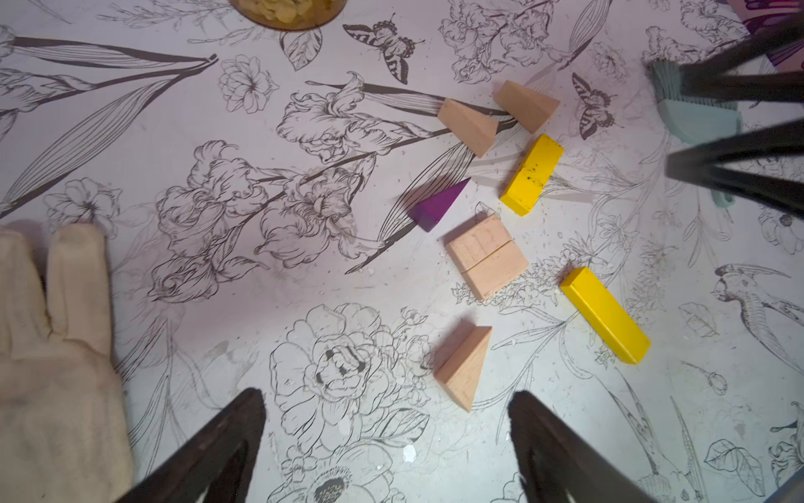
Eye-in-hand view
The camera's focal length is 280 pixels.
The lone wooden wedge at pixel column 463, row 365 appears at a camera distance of 0.224 metres.
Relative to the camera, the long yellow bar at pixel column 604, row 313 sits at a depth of 0.271 metres.
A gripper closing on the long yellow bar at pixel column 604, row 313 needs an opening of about 0.033 metres.
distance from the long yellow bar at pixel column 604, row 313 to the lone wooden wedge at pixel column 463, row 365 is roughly 0.158 metres
